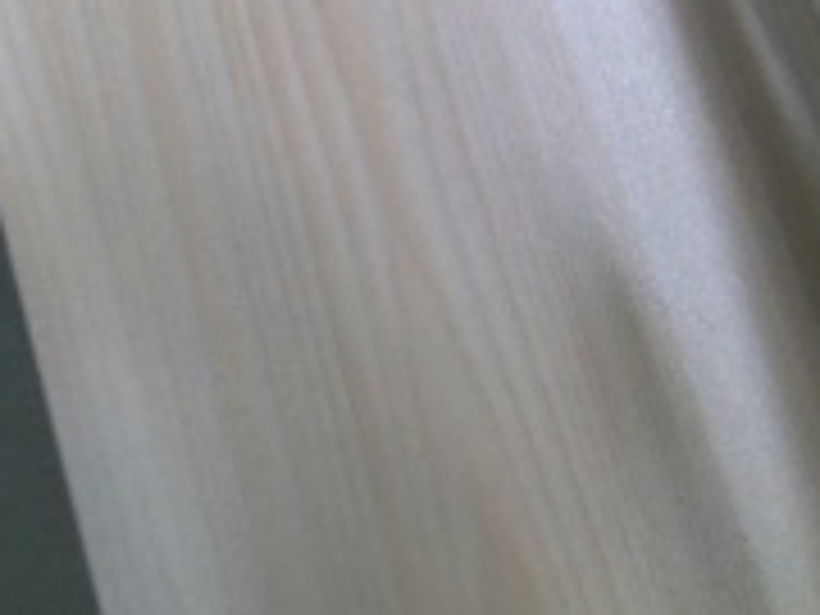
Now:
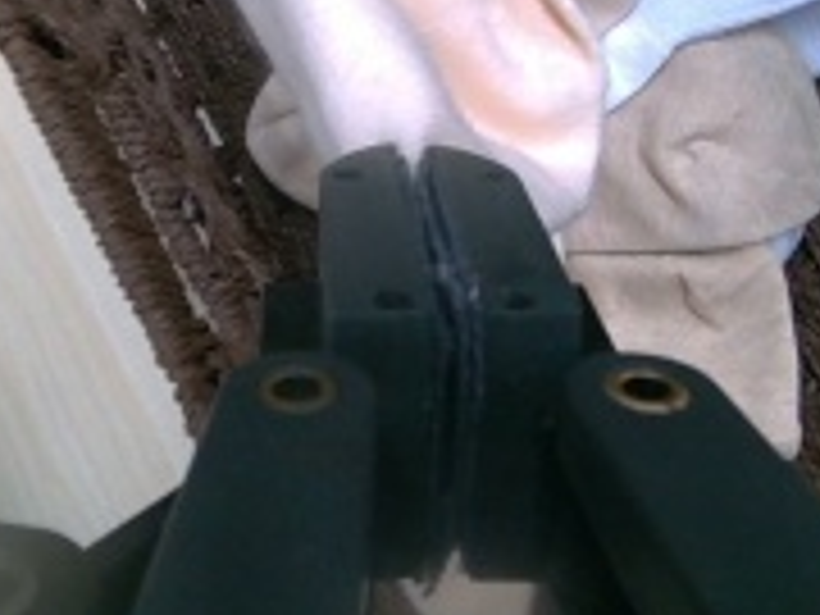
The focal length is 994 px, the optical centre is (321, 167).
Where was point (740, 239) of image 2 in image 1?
out of view
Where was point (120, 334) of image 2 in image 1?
[590, 26]
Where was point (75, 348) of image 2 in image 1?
[494, 36]
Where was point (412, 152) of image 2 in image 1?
out of view
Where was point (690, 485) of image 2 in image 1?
on the gripper
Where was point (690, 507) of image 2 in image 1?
on the gripper
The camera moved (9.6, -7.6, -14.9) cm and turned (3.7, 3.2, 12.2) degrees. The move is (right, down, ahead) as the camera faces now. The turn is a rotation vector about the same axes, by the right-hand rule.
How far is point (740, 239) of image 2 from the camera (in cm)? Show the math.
In image 1: out of view, so can't triangulate
Estimated depth ≈ 26.4 cm
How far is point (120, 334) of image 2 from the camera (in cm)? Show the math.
In image 1: (590, 26)
Lens distortion: small
Without the rotation = (590, 26) rotated by (-3.7, -3.2, -12.2) degrees = (501, 45)
Parallax in x = 501 - 120 = 381 px
Pixels from centre = 501 - 321 = 180 px
Depth = (focal length · move right - pixels from centre · move ahead) / parallax = (994 · 9.6 - 180 · (-14.9)) / 381 = (9542.4 - (-2682)) / 381 = 12224.4 / 381 = 32.1 cm
